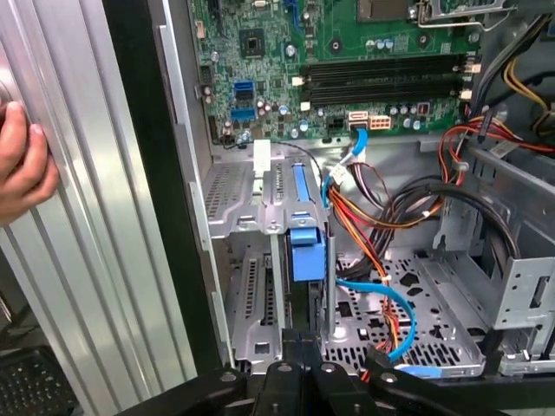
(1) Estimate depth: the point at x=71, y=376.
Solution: About 510mm from the camera.
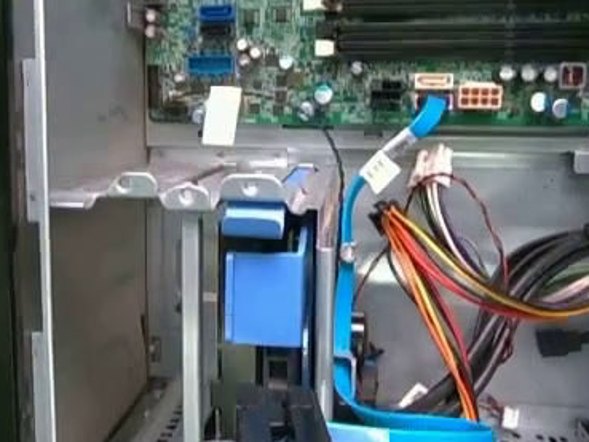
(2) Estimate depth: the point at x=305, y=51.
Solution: About 303mm from the camera.
